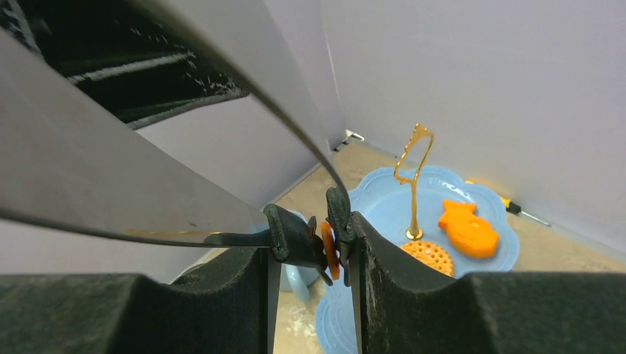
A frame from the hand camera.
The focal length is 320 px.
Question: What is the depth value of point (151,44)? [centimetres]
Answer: 12.2 centimeters

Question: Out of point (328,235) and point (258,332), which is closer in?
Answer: Point (258,332)

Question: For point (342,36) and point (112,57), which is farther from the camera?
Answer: Point (342,36)

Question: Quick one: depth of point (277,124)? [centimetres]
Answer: 64.5 centimeters

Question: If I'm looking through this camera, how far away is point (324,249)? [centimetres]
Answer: 13.4 centimeters

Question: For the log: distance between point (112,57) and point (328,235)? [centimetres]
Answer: 10.6 centimeters

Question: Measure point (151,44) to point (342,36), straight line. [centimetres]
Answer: 54.5 centimeters

